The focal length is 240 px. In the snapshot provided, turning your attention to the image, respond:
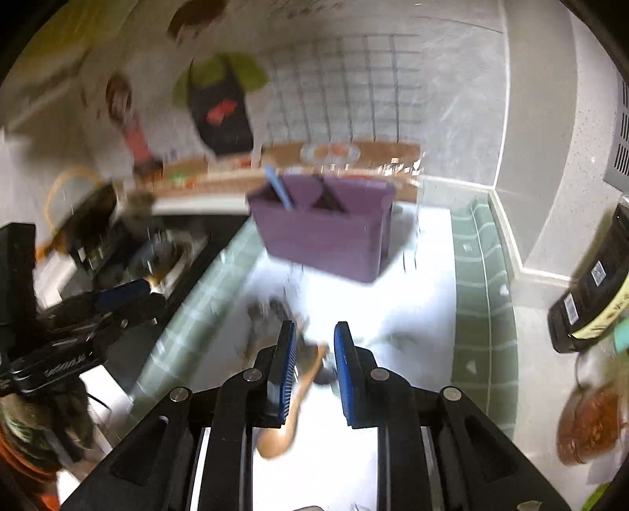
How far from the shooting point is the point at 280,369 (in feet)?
0.27

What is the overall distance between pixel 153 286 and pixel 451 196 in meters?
0.57

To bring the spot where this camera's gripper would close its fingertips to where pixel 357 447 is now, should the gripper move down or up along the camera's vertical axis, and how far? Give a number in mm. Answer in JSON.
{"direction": "down", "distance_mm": 141}

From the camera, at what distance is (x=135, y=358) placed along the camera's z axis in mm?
287

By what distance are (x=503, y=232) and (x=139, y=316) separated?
1.414ft

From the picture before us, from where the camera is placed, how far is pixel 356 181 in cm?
30.6

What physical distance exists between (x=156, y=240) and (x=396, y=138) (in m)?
0.51

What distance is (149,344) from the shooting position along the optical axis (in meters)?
0.30

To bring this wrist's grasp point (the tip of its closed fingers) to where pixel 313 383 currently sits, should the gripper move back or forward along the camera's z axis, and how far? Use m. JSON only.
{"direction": "forward", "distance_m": 0.113}

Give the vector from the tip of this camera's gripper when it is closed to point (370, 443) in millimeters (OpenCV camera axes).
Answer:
(55, 137, 57)

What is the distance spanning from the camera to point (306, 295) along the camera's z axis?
326 mm

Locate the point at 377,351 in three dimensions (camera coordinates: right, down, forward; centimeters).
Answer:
(7.2, 9.5, 25.5)

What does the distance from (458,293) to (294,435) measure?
264 mm

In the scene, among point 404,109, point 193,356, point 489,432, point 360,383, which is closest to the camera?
point 489,432

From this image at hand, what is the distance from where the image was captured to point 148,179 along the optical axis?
0.66 m

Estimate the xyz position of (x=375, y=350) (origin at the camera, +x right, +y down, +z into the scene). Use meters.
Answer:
(0.070, 0.094, 0.256)

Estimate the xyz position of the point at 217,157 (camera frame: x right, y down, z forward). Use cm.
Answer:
(-23.2, -26.5, 50.9)

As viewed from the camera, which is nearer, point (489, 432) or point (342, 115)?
point (489, 432)

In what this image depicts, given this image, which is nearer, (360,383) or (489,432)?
(489,432)

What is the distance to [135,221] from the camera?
632mm

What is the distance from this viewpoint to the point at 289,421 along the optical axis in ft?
0.70

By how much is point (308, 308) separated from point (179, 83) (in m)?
0.56

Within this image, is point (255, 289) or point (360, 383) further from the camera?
point (255, 289)

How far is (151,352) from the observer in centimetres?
29.0

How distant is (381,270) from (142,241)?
1.931ft

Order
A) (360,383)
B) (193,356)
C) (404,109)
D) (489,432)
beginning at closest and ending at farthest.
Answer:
(489,432), (360,383), (193,356), (404,109)

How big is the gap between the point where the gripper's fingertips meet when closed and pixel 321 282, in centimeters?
20.8
